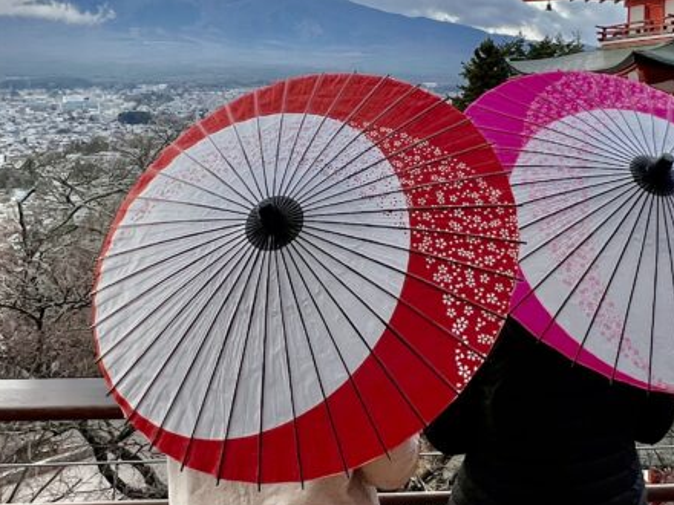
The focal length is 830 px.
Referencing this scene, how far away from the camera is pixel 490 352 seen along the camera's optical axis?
45.4 inches

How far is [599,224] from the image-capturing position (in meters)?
1.20

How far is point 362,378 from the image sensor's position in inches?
40.9

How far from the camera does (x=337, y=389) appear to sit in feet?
3.40

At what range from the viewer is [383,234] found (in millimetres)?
1057

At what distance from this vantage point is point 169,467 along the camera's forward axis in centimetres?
120

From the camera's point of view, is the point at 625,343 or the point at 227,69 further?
the point at 227,69

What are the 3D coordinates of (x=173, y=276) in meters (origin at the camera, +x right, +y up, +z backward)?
(-0.21, -0.03, -1.08)

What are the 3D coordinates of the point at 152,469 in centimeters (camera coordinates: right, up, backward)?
(-146, -169, -696)

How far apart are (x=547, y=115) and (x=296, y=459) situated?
0.68 meters

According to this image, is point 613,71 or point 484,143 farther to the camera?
point 613,71

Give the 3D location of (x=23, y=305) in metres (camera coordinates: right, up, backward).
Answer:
(-2.79, -0.44, -7.62)

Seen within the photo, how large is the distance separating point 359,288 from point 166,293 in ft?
0.82

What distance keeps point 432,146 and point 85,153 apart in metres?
13.0

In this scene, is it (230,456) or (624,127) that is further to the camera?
(624,127)

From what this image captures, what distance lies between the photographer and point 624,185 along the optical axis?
122 cm

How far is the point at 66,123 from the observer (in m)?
24.0

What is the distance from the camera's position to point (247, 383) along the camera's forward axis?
1.05 m

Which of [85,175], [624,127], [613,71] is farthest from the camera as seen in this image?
[85,175]

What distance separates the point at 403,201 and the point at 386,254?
0.25 feet

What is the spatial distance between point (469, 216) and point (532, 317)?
165mm

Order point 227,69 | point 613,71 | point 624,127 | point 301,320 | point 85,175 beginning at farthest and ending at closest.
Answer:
point 227,69 > point 85,175 > point 613,71 > point 624,127 > point 301,320

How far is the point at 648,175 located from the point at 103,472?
6436 millimetres
